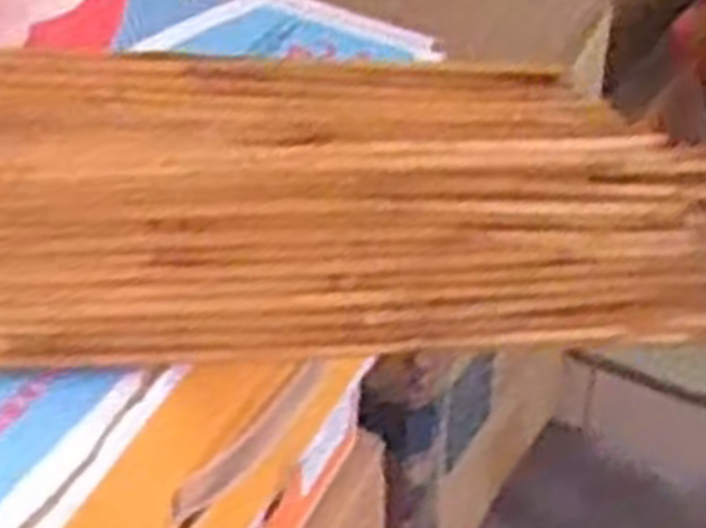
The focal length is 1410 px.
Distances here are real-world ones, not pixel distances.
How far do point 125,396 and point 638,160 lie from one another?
16.4 centimetres

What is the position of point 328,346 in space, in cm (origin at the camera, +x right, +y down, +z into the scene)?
(-0.7, 2.4, 40.7)

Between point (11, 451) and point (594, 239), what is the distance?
0.581 feet

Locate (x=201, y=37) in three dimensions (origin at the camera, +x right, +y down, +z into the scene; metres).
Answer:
(-0.054, -0.082, 0.533)

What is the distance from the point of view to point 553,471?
1.149m

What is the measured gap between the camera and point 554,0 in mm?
740

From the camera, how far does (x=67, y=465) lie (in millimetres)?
369

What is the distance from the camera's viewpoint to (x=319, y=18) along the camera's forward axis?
0.551 metres

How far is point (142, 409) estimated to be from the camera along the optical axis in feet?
1.273

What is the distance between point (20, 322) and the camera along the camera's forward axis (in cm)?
39.2

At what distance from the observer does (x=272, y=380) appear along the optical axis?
45.4 cm

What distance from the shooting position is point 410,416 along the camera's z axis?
708 millimetres

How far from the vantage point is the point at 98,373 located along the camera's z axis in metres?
0.396

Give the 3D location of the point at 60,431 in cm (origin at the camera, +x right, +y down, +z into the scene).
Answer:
(-7.6, 4.4, 37.7)
